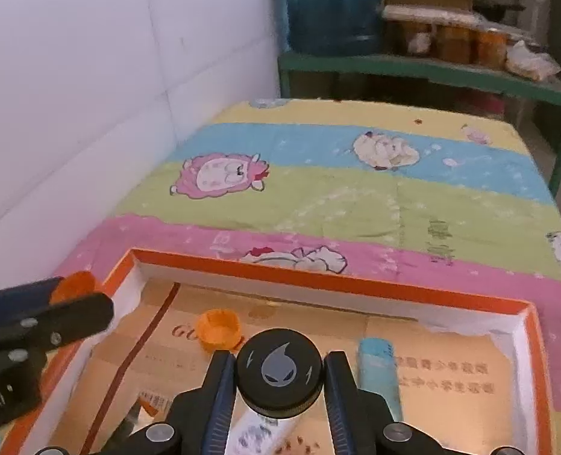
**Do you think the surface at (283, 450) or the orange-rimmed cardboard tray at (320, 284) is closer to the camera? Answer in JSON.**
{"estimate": "surface at (283, 450)"}

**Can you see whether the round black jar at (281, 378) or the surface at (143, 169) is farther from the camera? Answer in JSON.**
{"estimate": "surface at (143, 169)"}

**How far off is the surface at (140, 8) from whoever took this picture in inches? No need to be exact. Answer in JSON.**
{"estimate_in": 16}

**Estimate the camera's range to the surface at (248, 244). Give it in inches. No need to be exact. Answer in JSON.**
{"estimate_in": 13}

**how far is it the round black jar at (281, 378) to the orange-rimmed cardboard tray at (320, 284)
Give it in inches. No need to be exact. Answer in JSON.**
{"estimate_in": 5}

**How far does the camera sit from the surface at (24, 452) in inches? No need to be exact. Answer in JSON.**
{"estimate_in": 6}

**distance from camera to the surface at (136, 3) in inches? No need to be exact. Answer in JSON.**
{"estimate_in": 15}

